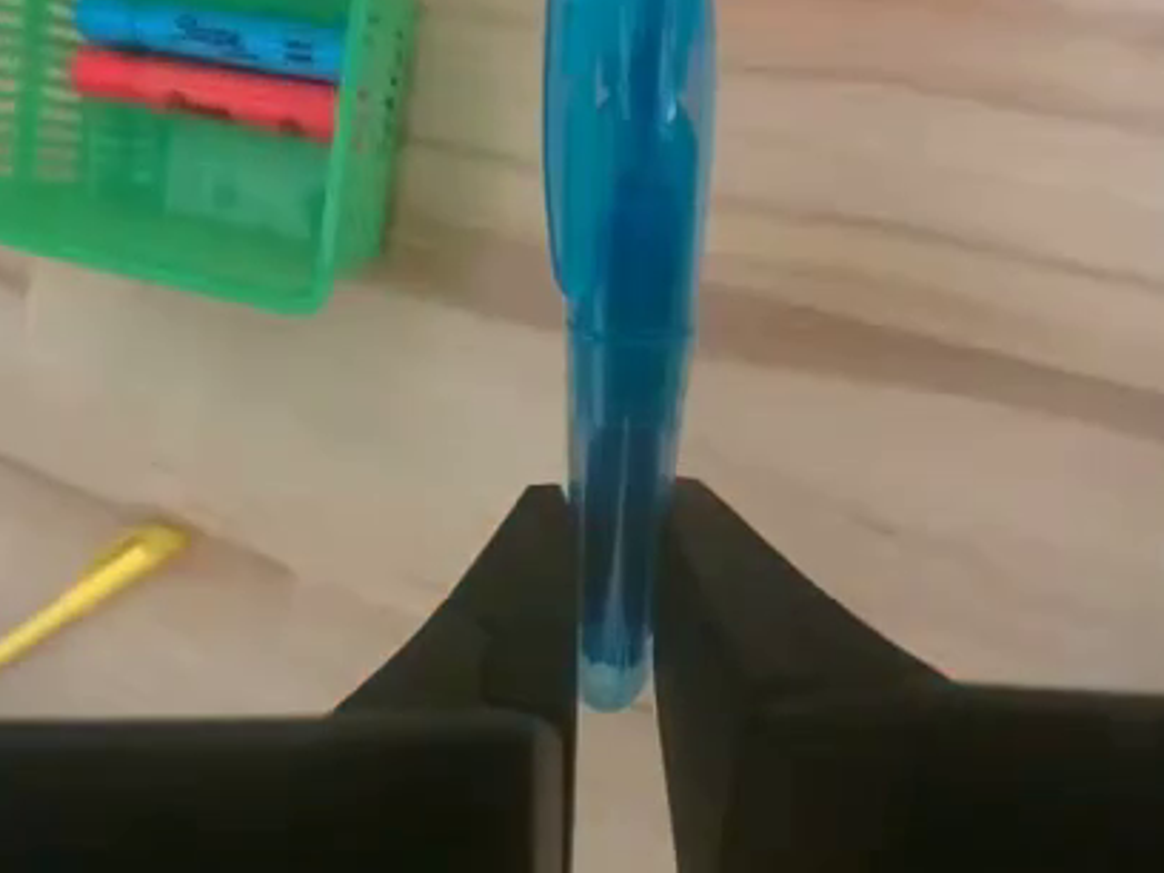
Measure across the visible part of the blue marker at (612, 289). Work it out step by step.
Physical size ≈ 1.3 cm
Edges: (560, 289), (694, 289)
Size in the image = 694 − 560 = 134 px
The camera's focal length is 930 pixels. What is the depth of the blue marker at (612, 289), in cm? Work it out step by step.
Depth = focal length × physical size ÷ size in the image = 930 × 1.3 ÷ 134 = 9.0 cm
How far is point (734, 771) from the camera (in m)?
0.066
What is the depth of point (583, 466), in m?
0.096
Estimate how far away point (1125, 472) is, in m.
0.248
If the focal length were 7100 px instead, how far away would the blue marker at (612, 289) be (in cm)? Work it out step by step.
Depth = focal length × physical size ÷ size in the image = 7100 × 1.3 ÷ 134 = 68.9 cm
